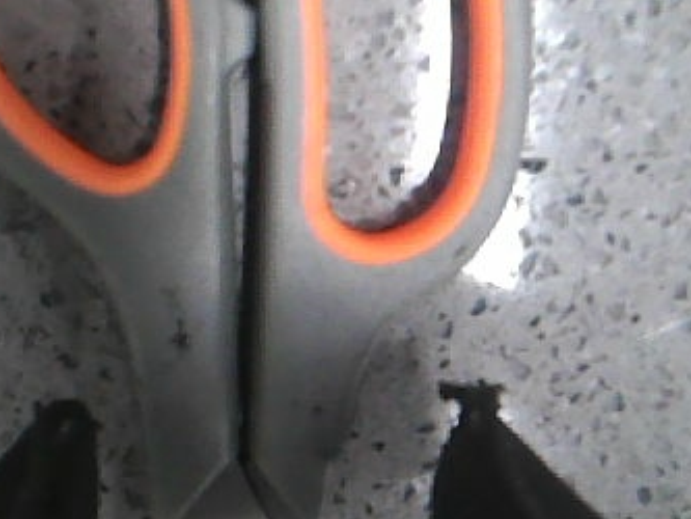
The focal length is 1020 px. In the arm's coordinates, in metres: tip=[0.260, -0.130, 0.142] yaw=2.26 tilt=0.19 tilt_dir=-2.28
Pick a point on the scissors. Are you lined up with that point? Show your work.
Scissors: pixel (185, 260)
Going straight down, the gripper lands at: (271, 423)
Offset right in the image ~ -0.013 m
Offset up in the image ~ 0.021 m
Image right, in the arm's axes = (cos(yaw), sin(yaw)) = (cos(2.26), sin(2.26)) = (-0.636, 0.772)
Image up, in the arm's axes = (-sin(yaw), cos(yaw)) = (-0.772, -0.636)
Move = offset right * image right + offset up * image up = -0.013 * (-0.636, 0.772) + 0.021 * (-0.772, -0.636) = (-0.008, -0.023) m
New position = tip + move = (0.260, -0.130) + (-0.008, -0.023) = (0.252, -0.153) m
Length of the move = sqrt((-0.008)**2 + (-0.023)**2) = 0.024 m
Lined up (within 0.02 m)? 0.024 >= 0.02, so no
